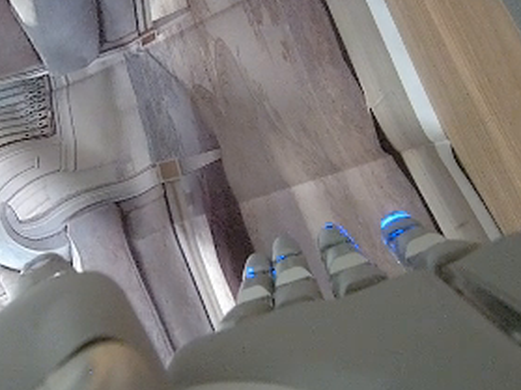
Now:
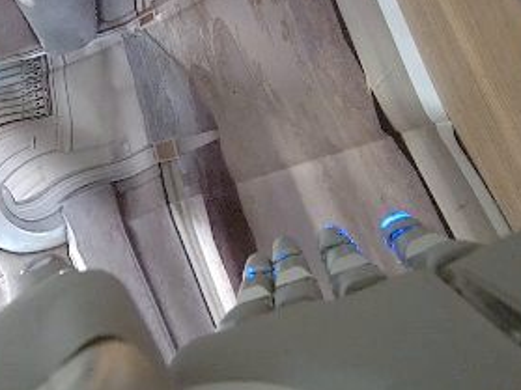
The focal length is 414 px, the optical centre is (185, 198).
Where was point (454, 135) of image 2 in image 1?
[453, 154]
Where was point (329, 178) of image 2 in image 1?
[330, 196]
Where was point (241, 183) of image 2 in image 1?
[245, 203]
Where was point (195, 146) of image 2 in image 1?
[198, 165]
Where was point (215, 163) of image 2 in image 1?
[218, 182]
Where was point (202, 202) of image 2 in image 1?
[206, 221]
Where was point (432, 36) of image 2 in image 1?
[430, 58]
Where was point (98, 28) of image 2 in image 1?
[100, 48]
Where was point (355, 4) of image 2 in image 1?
[354, 26]
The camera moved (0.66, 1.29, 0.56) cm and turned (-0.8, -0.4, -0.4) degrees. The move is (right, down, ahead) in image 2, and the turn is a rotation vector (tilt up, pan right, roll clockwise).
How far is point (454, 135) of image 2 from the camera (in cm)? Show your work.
In image 1: (453, 154)
Lens distortion: small, but non-square pixels can throw off triangulation
Depth ≈ 40.9 cm
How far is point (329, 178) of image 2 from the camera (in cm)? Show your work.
In image 1: (330, 196)
Lens distortion: small
Without the rotation = (330, 196) rotated by (0.8, 0.4, 0.4) degrees = (333, 191)
Parallax in y = 191 - 178 = 13 px
Pixels from centre = 191 - 198 = -7 px
Depth = (focal length · move down - pixels from centre · move ahead) / parallax = (414 · 1.29 - (-7) · 0.56) / 13 = (534.06 - (-3.92)) / 13 = 537.98 / 13 = 41.4 cm
